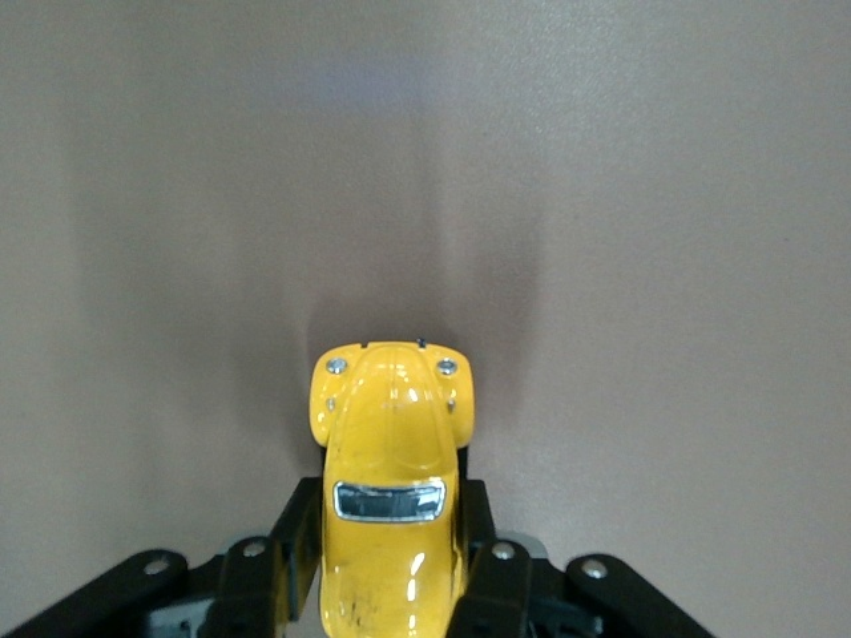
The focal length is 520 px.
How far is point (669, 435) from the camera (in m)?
0.159
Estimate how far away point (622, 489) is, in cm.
16.3
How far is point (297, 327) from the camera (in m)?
0.154
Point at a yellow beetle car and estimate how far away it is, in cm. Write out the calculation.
Location: (391, 402)
Opposite edges: (323, 489), (458, 489)
Size in pixels = 458 - 323 = 135 px
Real size ~ 3.4 cm
Distance from the camera = focal length * real size / size in pixels = 520 * 3.4 / 135 = 13.1 cm
